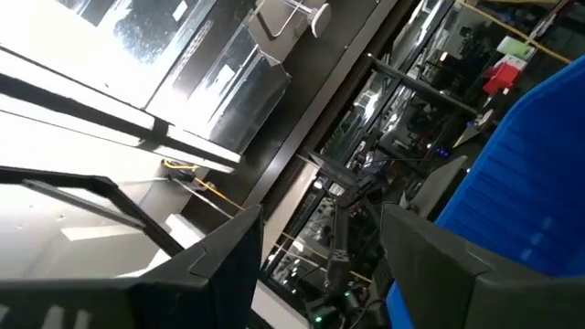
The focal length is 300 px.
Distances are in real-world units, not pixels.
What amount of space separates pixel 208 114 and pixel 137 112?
4.400ft

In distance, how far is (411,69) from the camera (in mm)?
4089

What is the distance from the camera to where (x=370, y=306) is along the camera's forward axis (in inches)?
25.09

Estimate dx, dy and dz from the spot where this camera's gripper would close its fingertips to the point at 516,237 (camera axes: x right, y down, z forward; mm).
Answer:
(362, 103, 392)

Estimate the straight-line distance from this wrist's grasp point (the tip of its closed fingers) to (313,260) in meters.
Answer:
4.046

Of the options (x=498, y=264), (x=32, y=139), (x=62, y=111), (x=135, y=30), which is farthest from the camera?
(x=32, y=139)

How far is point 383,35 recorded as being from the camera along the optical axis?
4.128 m

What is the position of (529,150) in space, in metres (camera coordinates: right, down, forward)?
(0.400, -0.027, 0.509)

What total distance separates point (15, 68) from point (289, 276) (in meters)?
3.541

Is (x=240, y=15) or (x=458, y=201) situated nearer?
(x=458, y=201)

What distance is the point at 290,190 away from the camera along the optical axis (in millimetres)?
4169

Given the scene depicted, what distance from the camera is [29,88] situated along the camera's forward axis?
41.24 inches

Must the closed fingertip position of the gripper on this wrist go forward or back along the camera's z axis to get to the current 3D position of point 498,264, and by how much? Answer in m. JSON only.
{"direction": "back", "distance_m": 0.046}

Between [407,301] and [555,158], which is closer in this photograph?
[407,301]

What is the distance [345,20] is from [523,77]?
103.70 inches

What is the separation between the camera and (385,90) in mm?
4196

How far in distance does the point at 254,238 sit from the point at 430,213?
1062 millimetres

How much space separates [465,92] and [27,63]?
4.250 meters

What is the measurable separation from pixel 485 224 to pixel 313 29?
2386 mm

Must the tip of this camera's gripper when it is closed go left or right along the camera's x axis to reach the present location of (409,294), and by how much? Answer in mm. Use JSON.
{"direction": "right", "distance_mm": 22}

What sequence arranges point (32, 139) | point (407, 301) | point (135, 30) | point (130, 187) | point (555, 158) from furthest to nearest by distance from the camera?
point (130, 187) > point (32, 139) > point (135, 30) > point (555, 158) > point (407, 301)

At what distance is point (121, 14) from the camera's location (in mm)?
1558

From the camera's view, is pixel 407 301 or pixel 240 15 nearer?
pixel 407 301

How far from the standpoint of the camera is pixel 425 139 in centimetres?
399.9

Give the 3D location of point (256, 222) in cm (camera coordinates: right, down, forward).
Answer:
(-1.2, 1.7, 8.9)

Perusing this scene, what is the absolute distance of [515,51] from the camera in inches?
87.50

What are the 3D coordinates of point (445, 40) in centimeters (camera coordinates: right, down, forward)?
(201.1, -170.6, 402.4)
